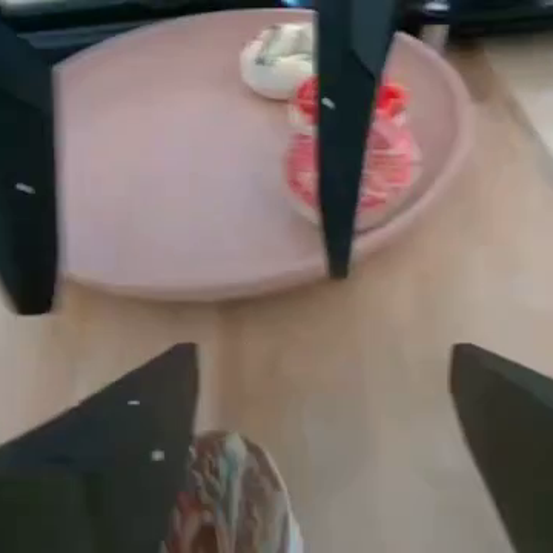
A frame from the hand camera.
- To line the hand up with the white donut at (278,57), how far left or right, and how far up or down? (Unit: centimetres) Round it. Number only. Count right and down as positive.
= -1, -7
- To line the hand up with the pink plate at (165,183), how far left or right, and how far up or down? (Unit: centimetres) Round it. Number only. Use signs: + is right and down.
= -6, -2
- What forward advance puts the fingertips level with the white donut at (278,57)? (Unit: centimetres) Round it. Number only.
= 16
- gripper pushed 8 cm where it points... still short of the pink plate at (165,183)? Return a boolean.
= True
